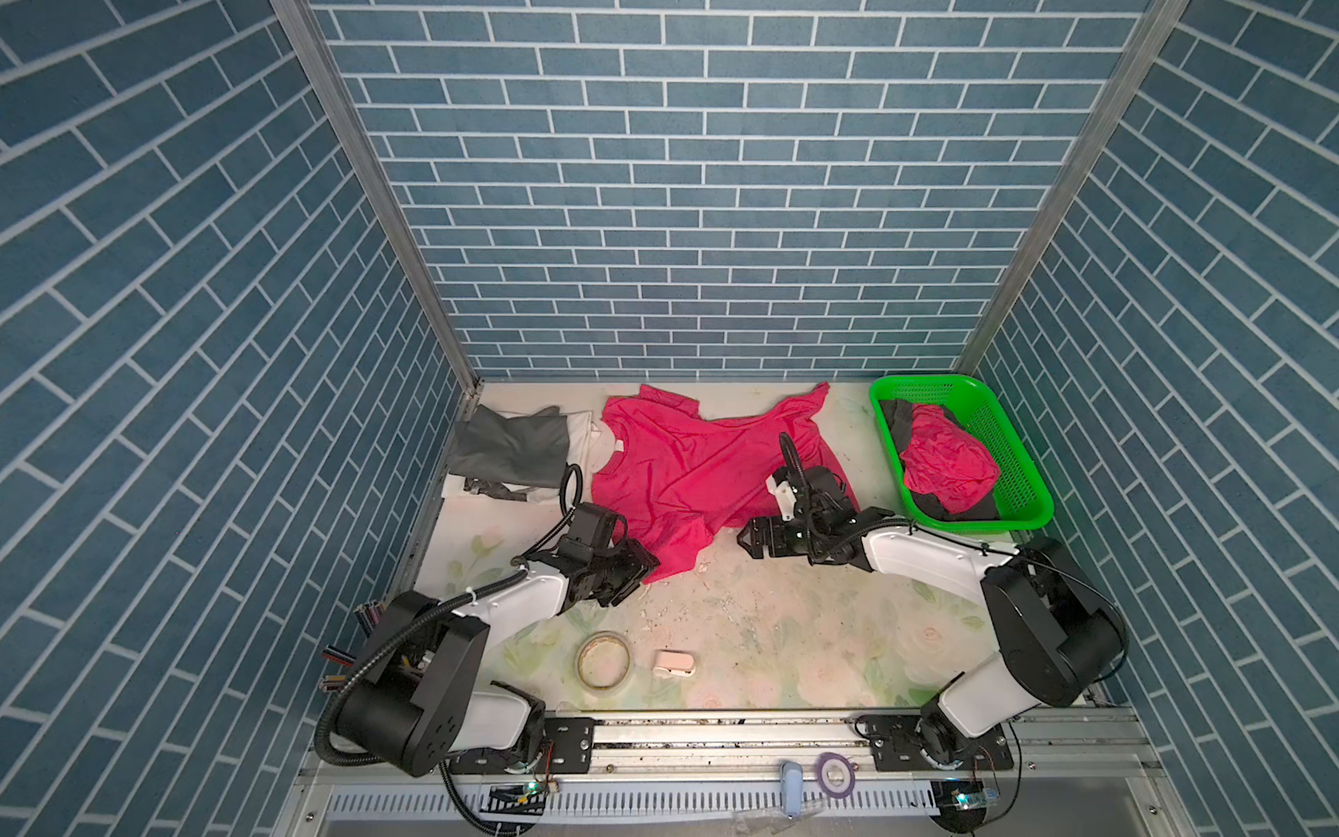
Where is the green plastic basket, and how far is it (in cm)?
(943, 438), 101.9 cm
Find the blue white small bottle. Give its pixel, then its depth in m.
(791, 782), 0.694 m
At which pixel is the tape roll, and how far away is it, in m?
(604, 658), 0.835 m
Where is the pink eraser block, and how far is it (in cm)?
(669, 662), 80.6 cm
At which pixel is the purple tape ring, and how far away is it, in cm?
(821, 763), 73.5 cm
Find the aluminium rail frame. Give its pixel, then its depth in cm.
(641, 775), 73.8 cm
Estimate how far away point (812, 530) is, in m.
0.711
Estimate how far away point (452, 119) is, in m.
0.827
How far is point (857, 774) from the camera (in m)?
0.729
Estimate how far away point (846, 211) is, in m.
0.950
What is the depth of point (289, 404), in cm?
71.4
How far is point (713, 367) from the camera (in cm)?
125.1
